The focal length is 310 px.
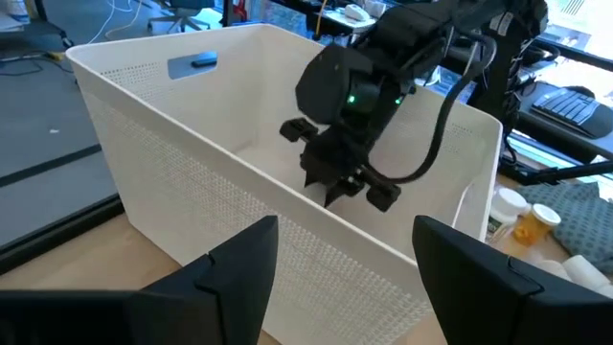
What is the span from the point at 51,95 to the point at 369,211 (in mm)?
2425

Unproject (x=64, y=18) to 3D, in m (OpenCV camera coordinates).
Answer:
(-2.358, -1.511, 2.958)

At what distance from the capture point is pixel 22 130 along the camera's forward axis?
5.584 feet

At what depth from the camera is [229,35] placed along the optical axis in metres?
0.422

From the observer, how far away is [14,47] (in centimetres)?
232.1

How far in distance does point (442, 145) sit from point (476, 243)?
35.6 cm

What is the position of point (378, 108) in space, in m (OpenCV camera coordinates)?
(0.076, -0.073, 0.337)

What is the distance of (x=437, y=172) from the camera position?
16.63 inches

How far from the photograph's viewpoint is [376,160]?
0.467 metres

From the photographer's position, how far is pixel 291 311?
26.8cm

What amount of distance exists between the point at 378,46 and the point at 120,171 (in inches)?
11.77

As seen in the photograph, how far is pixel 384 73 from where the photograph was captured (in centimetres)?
31.8

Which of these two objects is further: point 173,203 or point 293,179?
point 293,179

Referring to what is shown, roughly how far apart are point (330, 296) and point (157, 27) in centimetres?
393.4

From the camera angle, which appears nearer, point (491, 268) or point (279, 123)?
point (491, 268)

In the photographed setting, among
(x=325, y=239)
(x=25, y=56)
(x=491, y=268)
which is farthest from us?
(x=25, y=56)

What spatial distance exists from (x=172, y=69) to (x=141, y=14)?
392.8 centimetres

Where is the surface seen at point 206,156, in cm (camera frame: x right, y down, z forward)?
(-7.2, -1.3, 21.6)

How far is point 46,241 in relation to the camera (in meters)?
0.344

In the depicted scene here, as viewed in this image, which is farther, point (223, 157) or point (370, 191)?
point (370, 191)

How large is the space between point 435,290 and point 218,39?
0.417 meters

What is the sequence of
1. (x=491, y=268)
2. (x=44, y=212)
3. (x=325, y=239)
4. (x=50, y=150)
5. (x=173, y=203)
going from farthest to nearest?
(x=50, y=150)
(x=44, y=212)
(x=173, y=203)
(x=325, y=239)
(x=491, y=268)

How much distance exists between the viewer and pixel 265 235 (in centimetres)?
8.8
